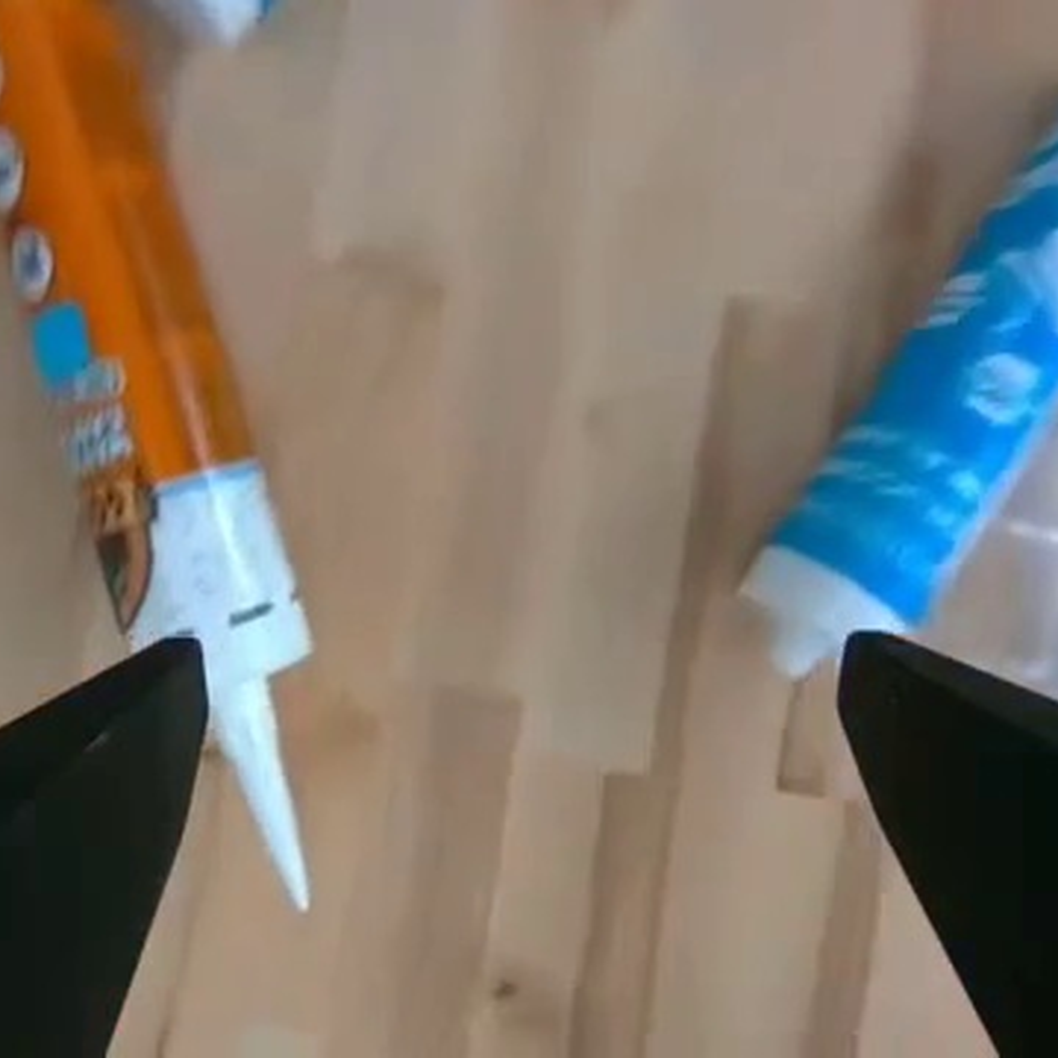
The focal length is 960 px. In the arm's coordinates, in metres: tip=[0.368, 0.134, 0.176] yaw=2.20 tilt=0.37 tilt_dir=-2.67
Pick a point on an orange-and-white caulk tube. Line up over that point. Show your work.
Orange-and-white caulk tube: at (42, 60)
Where the gripper would land: (448, 584)
Error right in the picture ~ -0.105 m
Error up in the picture ~ 0.132 m
Picture right, in the arm's axes = (cos(yaw), sin(yaw)) = (cos(2.20), sin(2.20)) = (-0.589, 0.808)
Picture up, in the arm's axes = (-sin(yaw), cos(yaw)) = (-0.808, -0.589)
Move = error right * picture right + error up * picture up = -0.105 * (-0.589, 0.808) + 0.132 * (-0.808, -0.589) = (-0.045, -0.163) m
Goal = tip + move = (0.368, 0.134) + (-0.045, -0.163) = (0.323, -0.029) m
Length of the move = sqrt((-0.045)**2 + (-0.163)**2) = 0.169 m
Lined up before moving (within 0.02 m)? 0.169 >= 0.02, so no
